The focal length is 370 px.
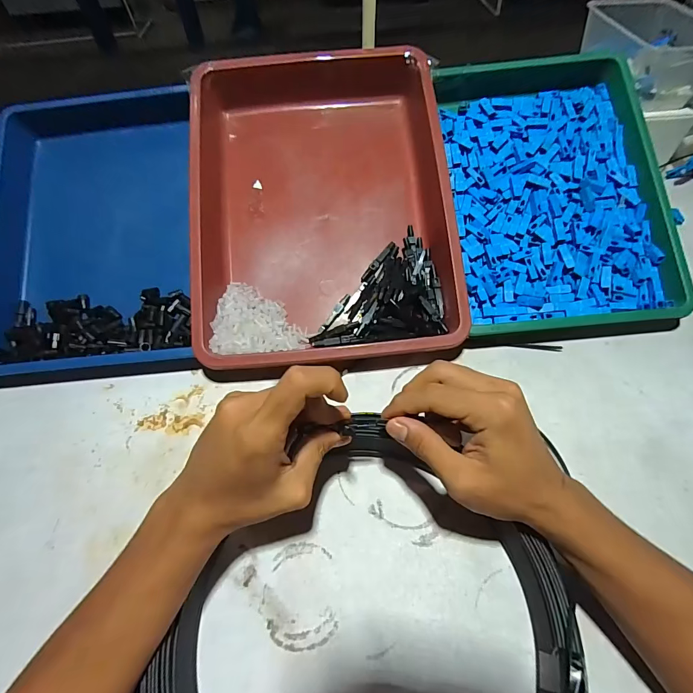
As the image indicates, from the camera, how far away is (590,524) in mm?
230

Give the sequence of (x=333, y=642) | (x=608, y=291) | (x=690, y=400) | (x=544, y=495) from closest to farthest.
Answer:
1. (x=544, y=495)
2. (x=333, y=642)
3. (x=690, y=400)
4. (x=608, y=291)

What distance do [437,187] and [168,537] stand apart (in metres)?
0.383

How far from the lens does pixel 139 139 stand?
0.476 m

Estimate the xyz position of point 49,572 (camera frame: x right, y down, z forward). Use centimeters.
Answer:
(-22.9, 17.5, 28.8)

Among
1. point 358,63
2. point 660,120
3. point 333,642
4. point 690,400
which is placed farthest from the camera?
point 660,120

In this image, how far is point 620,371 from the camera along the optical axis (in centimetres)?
36.4

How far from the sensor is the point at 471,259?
404 millimetres

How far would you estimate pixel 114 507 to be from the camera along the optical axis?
312mm

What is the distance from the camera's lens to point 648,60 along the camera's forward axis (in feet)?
1.607

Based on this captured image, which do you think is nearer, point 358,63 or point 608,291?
point 608,291

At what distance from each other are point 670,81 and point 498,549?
60.2 cm

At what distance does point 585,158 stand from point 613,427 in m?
0.298

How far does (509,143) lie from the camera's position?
1.416ft

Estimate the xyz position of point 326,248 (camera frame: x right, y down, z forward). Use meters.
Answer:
(-0.022, -0.112, 0.425)

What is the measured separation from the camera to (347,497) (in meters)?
0.309

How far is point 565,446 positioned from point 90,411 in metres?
0.445

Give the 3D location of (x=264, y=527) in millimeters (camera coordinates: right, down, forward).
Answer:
(-66, 145, 298)

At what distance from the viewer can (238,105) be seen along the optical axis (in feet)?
1.491

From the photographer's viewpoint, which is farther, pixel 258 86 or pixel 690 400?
pixel 258 86

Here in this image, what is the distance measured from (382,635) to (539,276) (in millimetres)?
357

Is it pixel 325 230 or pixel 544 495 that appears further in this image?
pixel 325 230

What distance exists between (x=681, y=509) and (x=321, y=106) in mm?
549
